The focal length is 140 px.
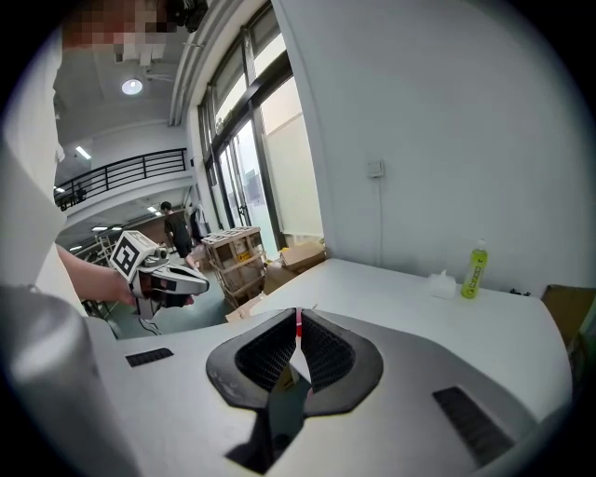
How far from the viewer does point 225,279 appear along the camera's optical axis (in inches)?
54.08

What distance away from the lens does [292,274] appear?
878 millimetres

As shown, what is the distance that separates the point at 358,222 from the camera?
2.500ft

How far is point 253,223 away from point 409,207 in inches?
81.38

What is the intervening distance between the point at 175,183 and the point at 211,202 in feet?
5.23

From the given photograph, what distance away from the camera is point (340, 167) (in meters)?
0.73

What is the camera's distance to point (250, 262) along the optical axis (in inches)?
59.19

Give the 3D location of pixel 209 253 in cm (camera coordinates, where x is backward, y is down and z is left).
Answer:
(-148.0, 15.7, 103.2)

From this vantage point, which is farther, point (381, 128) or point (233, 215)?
point (233, 215)

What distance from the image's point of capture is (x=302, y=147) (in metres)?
1.18

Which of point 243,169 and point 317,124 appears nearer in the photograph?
point 317,124

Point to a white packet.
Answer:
(442, 279)

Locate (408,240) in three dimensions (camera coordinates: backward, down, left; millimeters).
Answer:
(-602, 2, -548)

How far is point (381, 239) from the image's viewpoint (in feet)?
2.31

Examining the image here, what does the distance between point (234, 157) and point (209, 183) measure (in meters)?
1.88

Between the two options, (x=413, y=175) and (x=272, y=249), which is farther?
(x=272, y=249)

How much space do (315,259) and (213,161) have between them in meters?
3.18

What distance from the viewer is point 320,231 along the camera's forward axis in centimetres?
136.3
